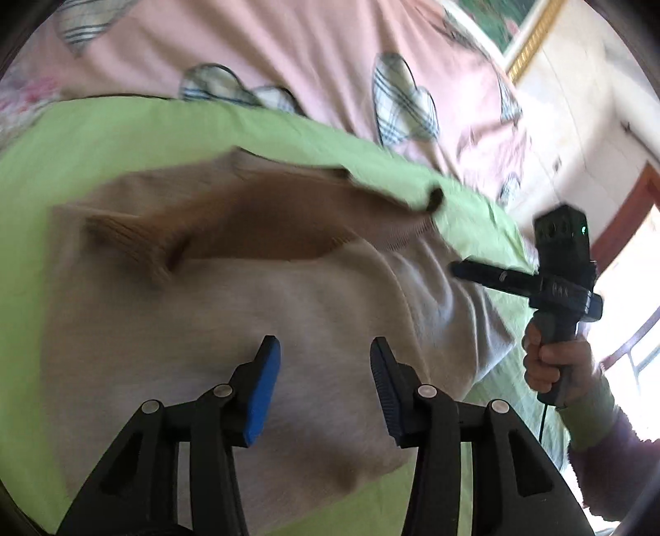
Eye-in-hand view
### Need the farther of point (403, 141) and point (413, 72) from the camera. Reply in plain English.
Of point (403, 141) and point (413, 72), the one sitting further away is point (403, 141).

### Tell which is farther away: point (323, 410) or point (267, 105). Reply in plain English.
Of the two, point (323, 410) and point (267, 105), the farther is point (267, 105).

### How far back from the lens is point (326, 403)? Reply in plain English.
From the viewpoint of this photo, point (326, 403) is 0.131 meters away.

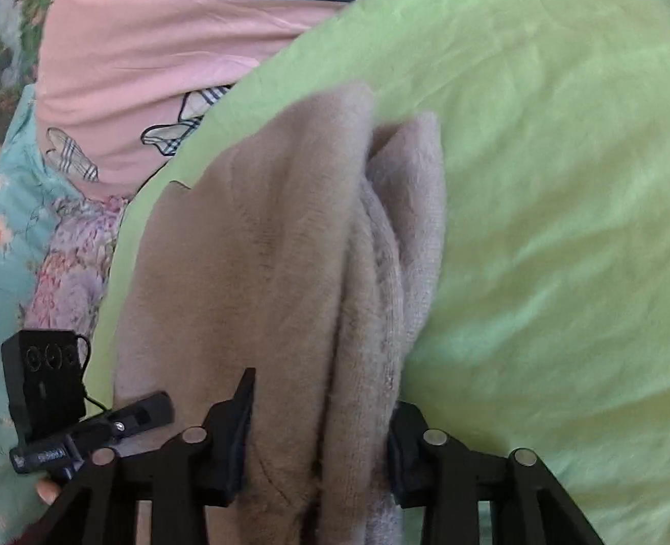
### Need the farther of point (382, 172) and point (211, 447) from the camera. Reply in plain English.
Of point (382, 172) and point (211, 447), the one sitting further away is point (382, 172).

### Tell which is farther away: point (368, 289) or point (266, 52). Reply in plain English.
Of the two, point (368, 289) and point (266, 52), the farther is point (266, 52).

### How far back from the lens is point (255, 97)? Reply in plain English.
From the viewpoint of this photo, point (255, 97) is 0.266 meters away.

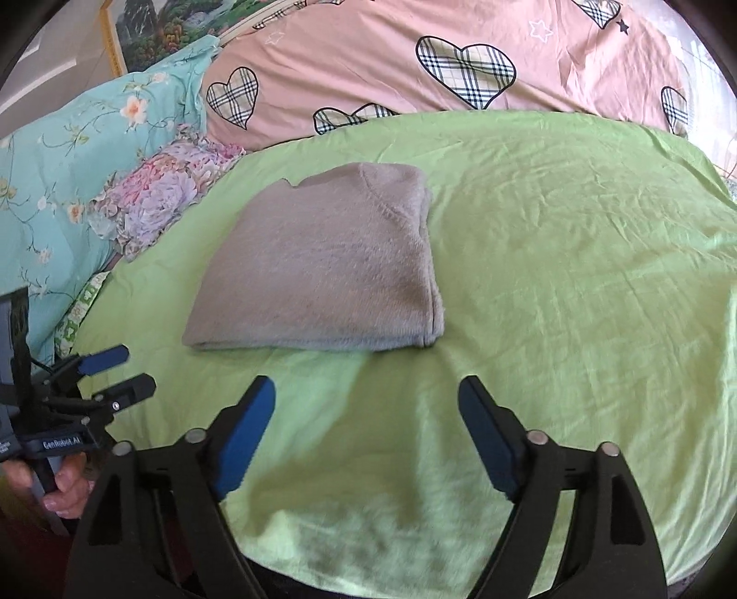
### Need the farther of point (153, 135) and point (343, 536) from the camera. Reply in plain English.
Of point (153, 135) and point (343, 536), the one sitting further away is point (153, 135).

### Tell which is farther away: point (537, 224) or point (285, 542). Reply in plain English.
Of the two, point (537, 224) and point (285, 542), the farther is point (537, 224).

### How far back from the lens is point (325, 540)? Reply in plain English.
From the viewpoint of this photo, point (325, 540) is 0.106 meters away.

